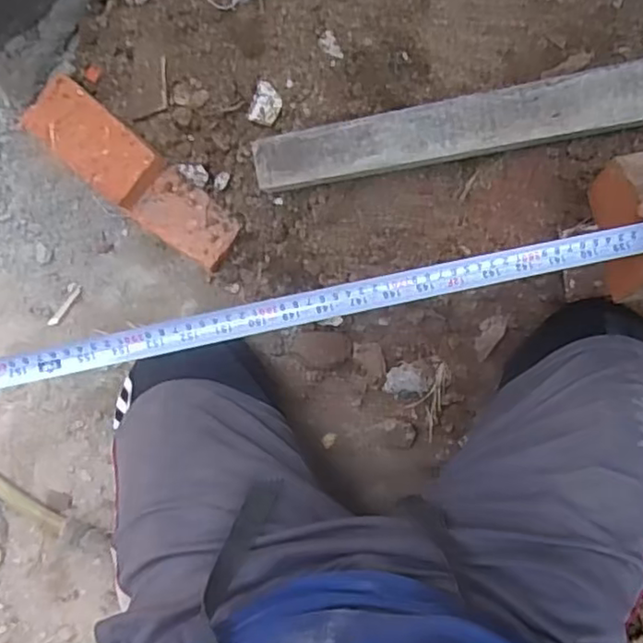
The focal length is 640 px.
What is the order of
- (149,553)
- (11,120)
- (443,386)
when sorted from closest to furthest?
(149,553) < (443,386) < (11,120)

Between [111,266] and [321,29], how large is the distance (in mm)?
403

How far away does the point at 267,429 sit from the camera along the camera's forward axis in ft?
2.166

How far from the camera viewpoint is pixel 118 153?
79.0cm

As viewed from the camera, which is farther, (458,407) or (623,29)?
(458,407)

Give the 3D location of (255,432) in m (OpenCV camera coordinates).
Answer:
(-0.066, 0.115, 0.652)

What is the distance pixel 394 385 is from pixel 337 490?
154 millimetres

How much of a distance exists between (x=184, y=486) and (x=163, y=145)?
1.427 ft

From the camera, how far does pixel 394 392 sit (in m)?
0.794

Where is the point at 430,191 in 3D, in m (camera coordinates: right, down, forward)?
(0.127, -0.147, 0.731)

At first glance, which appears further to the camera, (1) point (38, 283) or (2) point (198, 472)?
(1) point (38, 283)

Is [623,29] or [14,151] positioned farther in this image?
[14,151]

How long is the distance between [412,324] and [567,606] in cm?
37.9

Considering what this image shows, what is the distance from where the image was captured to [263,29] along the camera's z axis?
728 mm

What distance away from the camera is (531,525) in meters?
0.511

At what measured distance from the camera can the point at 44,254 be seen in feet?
2.916

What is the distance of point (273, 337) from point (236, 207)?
16.9 centimetres

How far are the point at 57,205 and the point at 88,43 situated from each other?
8.01 inches

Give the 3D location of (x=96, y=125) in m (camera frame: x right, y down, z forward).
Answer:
(-0.262, -0.228, 0.793)

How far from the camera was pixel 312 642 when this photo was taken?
38.2 centimetres

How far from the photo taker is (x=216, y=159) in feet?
2.656

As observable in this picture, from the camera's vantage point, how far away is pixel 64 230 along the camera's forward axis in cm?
88.3

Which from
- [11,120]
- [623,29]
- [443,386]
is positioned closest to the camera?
[623,29]
